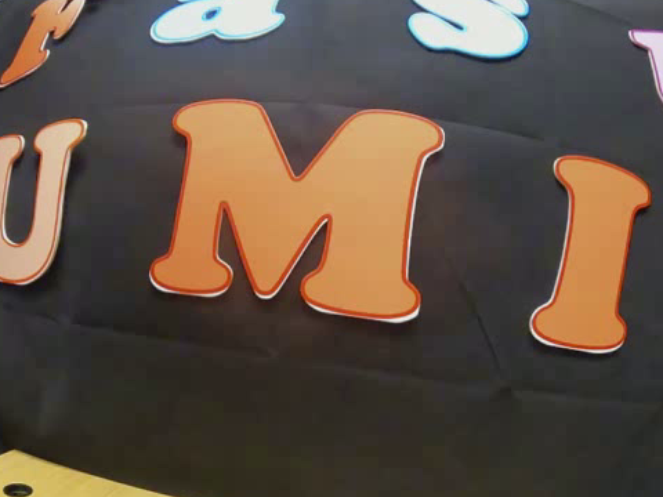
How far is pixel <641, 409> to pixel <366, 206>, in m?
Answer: 0.517 m
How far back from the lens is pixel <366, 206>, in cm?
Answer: 56.2 cm
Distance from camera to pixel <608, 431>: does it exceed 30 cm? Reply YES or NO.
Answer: YES
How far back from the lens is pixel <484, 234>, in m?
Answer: 0.552 m
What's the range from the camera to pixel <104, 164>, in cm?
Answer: 62.1 cm
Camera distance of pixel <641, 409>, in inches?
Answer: 19.7 in
